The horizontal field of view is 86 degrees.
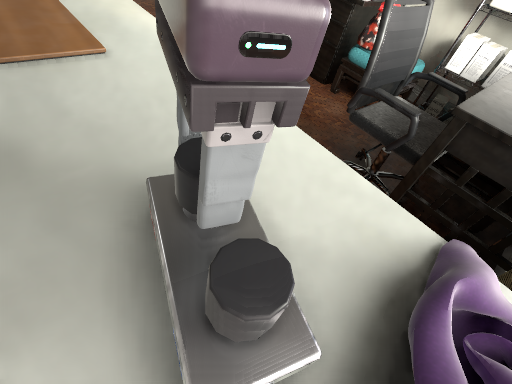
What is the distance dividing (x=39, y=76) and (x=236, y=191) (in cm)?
38.3

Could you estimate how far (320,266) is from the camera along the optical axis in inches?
9.93

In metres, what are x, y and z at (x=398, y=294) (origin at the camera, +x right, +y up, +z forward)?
(0.129, -0.093, 0.248)

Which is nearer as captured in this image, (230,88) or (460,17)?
(230,88)

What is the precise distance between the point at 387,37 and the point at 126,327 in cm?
135.4

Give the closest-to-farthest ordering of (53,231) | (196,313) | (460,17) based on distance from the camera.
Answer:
(196,313) → (53,231) → (460,17)

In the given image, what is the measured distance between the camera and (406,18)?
118.1 centimetres

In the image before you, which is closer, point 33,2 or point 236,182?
point 236,182

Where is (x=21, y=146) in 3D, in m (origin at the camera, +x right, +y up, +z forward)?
(-0.240, 0.047, 0.280)

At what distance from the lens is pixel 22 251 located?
0.692ft

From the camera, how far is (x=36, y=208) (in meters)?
0.24

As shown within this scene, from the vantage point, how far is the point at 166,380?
175mm

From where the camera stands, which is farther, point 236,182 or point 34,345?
point 34,345

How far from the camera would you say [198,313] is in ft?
0.54

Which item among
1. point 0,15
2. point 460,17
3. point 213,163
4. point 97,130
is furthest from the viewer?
point 460,17

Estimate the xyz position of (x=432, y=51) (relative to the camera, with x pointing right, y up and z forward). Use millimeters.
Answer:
(1574, 1253, 2439)

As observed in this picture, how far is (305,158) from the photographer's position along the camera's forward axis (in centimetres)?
35.6

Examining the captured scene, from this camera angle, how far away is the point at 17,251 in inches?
8.27

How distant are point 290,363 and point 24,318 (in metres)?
0.18

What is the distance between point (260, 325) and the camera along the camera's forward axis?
0.13m

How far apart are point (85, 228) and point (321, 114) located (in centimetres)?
217.1

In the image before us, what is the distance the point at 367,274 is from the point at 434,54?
2942 mm

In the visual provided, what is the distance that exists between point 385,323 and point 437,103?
2.56 metres
